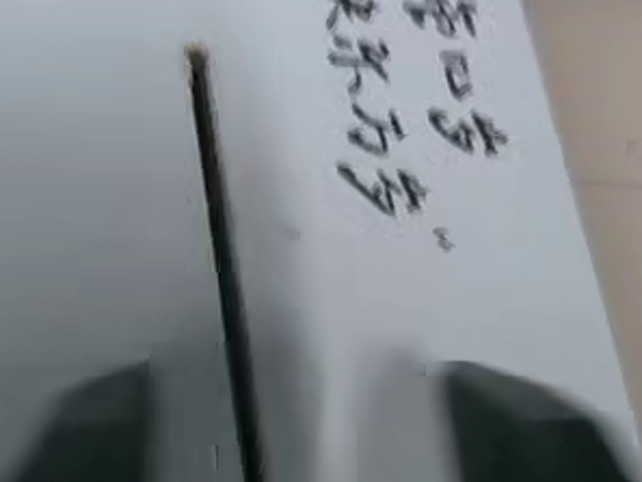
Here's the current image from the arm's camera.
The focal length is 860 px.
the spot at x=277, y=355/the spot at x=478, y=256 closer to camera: The spot at x=277, y=355
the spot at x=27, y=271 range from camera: 11.5 centimetres
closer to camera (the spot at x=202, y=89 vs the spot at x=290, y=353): The spot at x=290, y=353
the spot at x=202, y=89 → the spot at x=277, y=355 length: 4.8 centimetres
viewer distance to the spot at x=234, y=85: 14.6 centimetres
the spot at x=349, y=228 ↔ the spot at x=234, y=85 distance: 3.1 centimetres
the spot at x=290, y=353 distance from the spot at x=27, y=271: 3.9 centimetres
